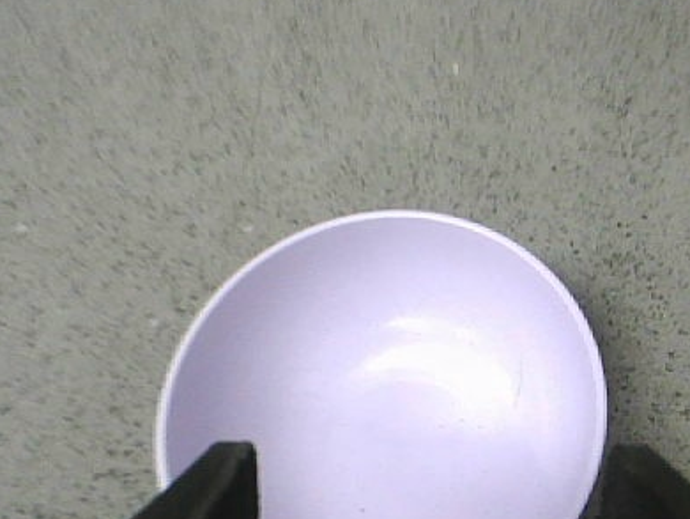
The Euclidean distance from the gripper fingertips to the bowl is 19.5 cm.
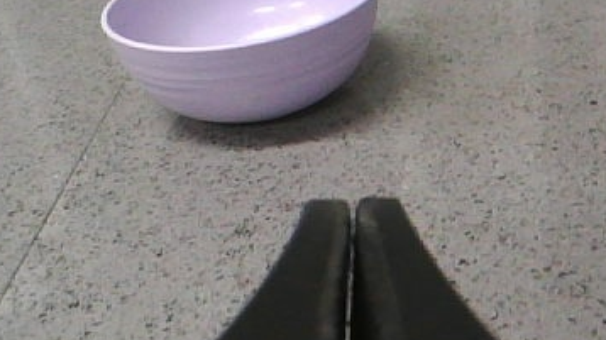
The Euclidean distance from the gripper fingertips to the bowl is 34.9 cm.
